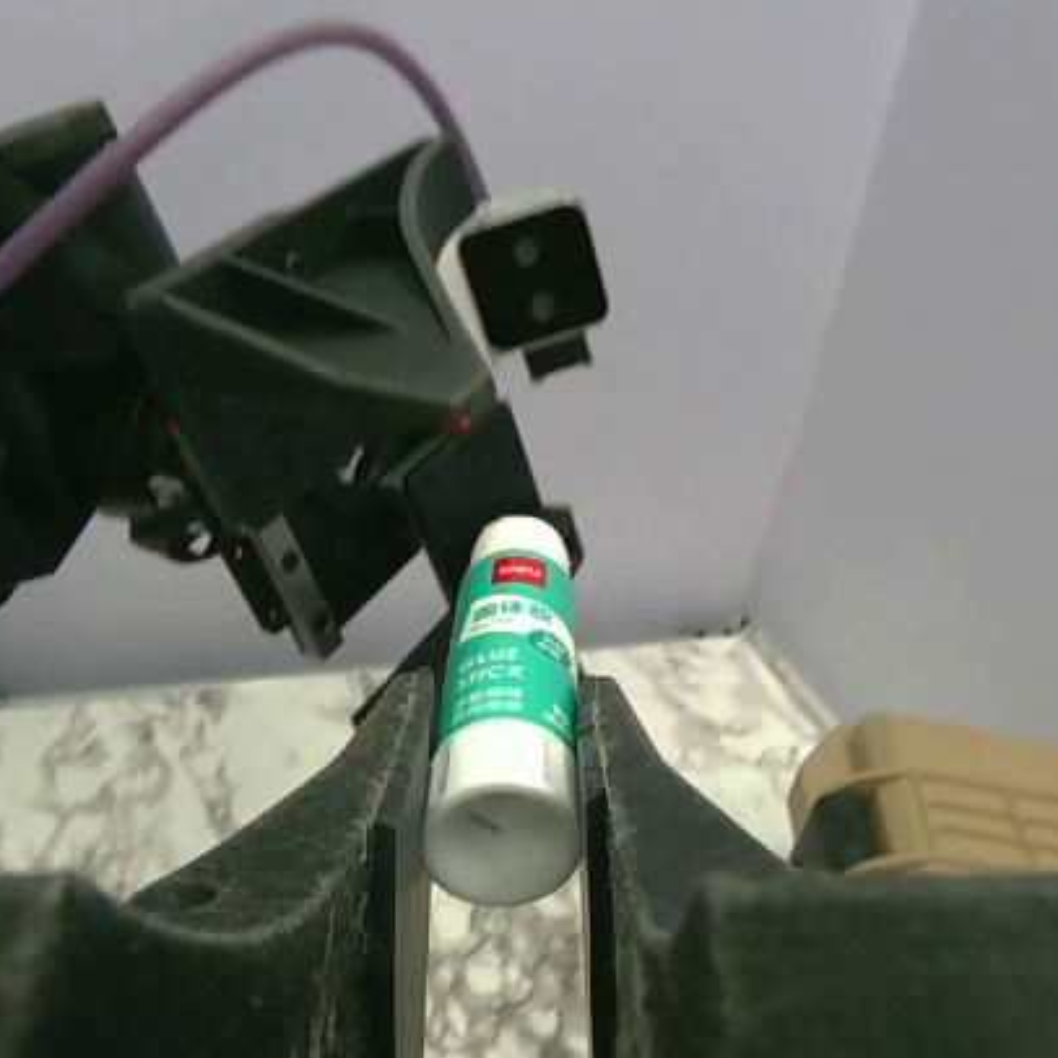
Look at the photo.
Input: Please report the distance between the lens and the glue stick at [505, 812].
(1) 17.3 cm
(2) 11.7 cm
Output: 2
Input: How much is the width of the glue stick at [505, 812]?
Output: 1.7 cm
